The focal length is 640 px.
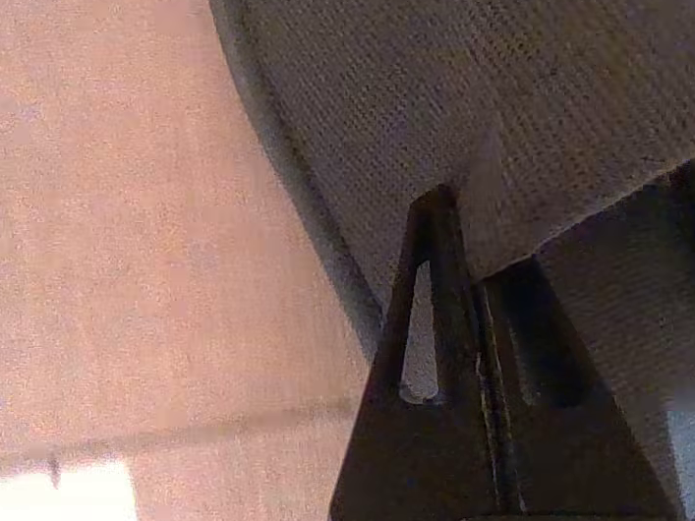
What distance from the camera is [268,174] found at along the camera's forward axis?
0.543 ft

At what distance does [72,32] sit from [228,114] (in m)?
0.05

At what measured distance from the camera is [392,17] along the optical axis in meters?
0.15

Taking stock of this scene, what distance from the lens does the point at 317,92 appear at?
0.529 ft

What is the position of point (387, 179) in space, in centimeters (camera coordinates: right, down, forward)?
(1.0, -2.0, 15.2)

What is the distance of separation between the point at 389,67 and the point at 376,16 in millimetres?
14

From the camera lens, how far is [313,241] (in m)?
0.16

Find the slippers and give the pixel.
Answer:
(487, 64)

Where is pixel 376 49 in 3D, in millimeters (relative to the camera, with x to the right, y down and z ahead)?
(7, -53, 156)

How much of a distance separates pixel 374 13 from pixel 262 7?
31 millimetres

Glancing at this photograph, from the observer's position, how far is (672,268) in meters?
0.17

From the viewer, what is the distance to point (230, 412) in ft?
0.53

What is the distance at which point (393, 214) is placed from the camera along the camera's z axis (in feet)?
0.49

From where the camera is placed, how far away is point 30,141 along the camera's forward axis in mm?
167

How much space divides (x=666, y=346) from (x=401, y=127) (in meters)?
0.09
